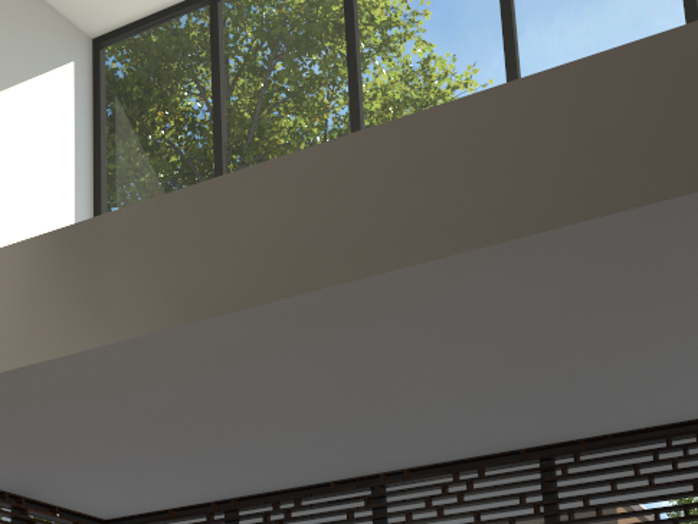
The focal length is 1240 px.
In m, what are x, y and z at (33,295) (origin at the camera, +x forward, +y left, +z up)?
(4.55, 1.16, -0.12)

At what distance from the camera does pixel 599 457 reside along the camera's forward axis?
19.1 ft

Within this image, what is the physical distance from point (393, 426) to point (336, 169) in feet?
5.47

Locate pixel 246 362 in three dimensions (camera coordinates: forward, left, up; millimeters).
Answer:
(4569, 372, -361)

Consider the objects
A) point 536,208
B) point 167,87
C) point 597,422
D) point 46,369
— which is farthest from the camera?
point 167,87

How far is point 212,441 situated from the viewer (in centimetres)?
549

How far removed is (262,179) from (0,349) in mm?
1186

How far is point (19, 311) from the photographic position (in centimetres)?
456

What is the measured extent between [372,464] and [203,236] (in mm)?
2115

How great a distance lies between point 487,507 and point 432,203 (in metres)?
2.46

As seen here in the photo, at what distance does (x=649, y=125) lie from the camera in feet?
12.2

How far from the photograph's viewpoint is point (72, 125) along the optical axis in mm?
7727

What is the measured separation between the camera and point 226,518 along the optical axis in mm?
6475

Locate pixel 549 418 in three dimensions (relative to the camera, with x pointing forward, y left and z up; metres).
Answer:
(5.46, -0.86, -0.68)

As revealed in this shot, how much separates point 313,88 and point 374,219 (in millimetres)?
3395

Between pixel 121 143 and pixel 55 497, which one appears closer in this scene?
pixel 55 497

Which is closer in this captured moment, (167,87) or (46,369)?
(46,369)

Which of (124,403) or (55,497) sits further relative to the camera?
(55,497)

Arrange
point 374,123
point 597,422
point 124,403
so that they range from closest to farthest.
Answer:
point 124,403
point 597,422
point 374,123

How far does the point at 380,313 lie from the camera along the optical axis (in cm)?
422

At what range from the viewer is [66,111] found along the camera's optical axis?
771 cm

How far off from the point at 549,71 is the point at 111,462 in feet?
9.44

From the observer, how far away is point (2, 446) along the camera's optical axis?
538cm
